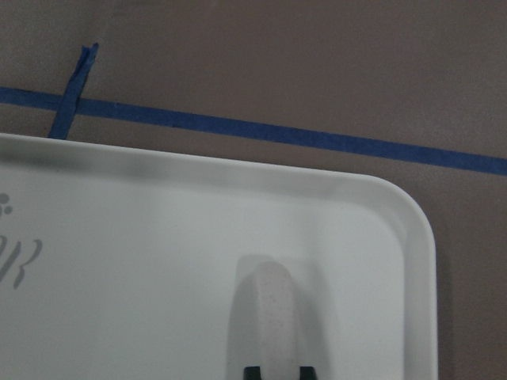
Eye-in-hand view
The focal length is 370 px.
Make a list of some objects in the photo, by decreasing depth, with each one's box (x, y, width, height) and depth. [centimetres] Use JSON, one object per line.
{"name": "blue tape", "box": [48, 44, 50, 95], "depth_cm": 20.3}
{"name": "blue tape", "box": [0, 87, 507, 89], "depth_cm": 20.1}
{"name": "white plastic tray", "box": [0, 135, 437, 245], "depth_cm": 17.7}

